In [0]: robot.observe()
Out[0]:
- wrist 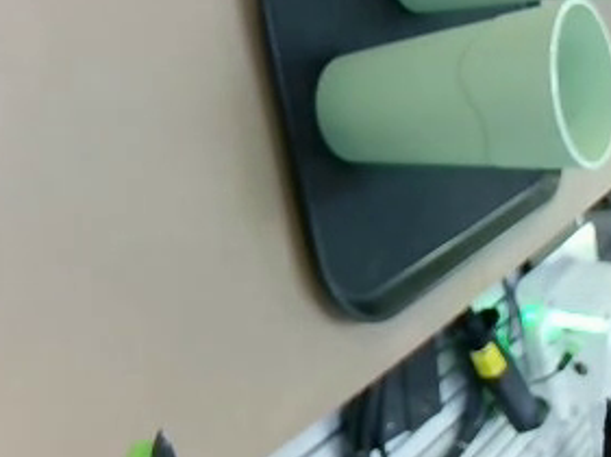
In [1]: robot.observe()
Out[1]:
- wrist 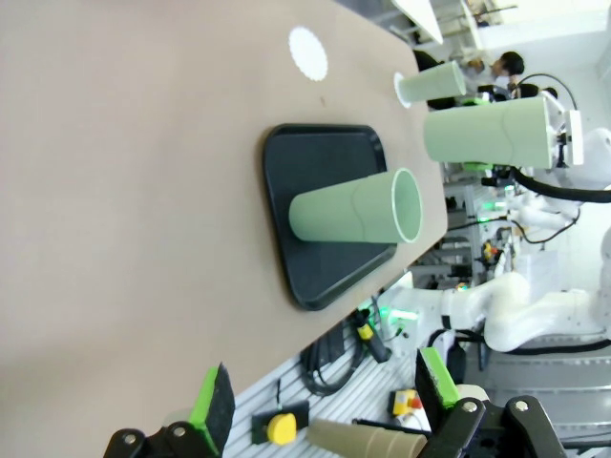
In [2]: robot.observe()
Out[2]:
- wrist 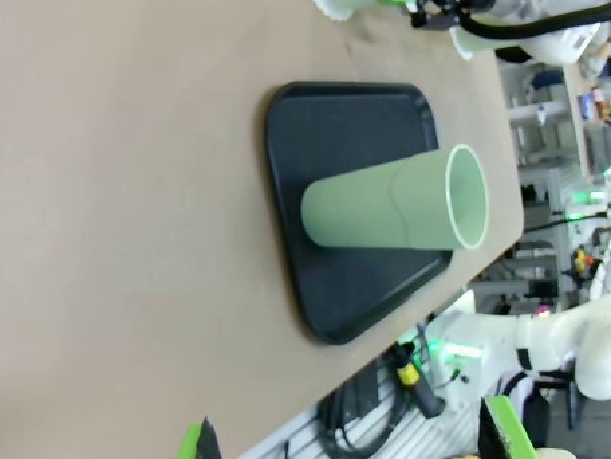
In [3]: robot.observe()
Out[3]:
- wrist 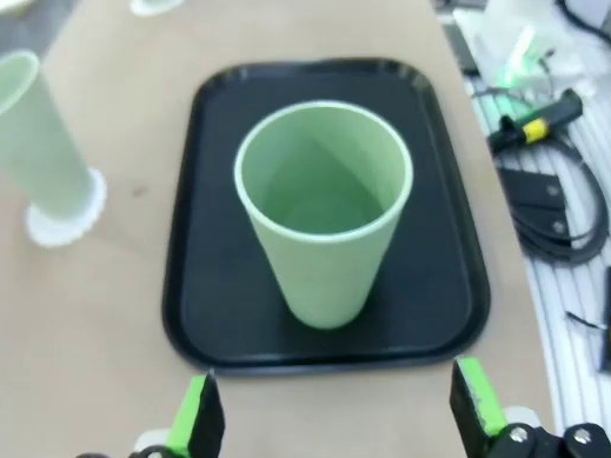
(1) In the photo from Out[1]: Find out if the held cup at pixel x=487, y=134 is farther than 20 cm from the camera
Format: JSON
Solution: {"estimate": true}
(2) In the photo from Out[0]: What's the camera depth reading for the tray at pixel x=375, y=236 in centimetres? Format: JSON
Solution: {"estimate_cm": 50.4}
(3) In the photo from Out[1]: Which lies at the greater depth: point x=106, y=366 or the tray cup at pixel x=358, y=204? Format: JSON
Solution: {"estimate": "tray cup at pixel x=358, y=204"}
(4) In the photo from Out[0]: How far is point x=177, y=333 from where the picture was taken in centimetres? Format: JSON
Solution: {"estimate_cm": 39.3}
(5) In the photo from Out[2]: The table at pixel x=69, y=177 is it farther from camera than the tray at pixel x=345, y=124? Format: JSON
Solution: {"estimate": false}
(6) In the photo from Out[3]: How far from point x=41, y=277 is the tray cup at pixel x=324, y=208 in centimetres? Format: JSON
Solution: {"estimate_cm": 28.0}
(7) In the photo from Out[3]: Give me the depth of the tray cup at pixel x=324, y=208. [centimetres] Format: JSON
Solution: {"estimate_cm": 30.1}
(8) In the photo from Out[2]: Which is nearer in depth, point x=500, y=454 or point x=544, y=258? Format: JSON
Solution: {"estimate": "point x=500, y=454"}
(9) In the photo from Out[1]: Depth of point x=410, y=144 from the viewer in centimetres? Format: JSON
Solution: {"estimate_cm": 83.5}
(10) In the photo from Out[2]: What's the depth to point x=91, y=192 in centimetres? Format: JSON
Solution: {"estimate_cm": 31.2}
